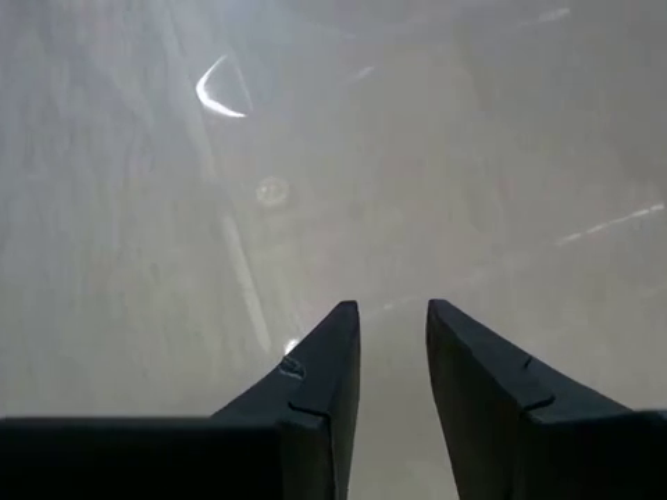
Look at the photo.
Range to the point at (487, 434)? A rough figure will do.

0.07 metres.

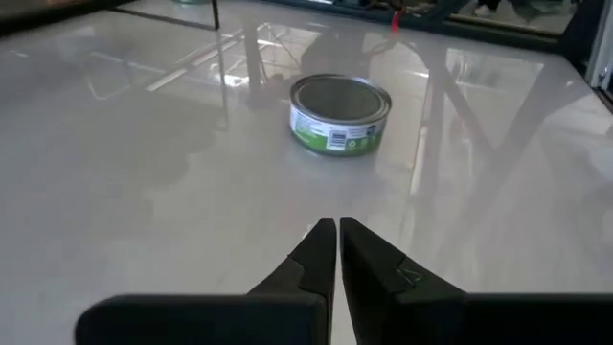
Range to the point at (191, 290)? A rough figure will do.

0.16 metres.

